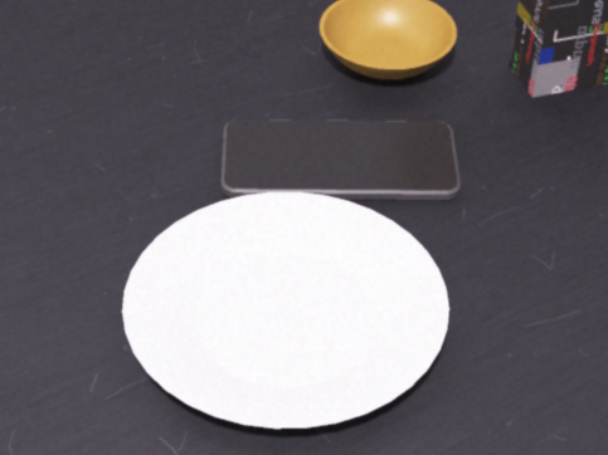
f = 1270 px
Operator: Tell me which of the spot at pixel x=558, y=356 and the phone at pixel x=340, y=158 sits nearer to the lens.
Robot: The spot at pixel x=558, y=356, by the look of it.
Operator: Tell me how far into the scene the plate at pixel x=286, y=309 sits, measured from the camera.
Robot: 758 mm, roughly.
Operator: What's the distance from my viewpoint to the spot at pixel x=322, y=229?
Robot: 798 mm or so.
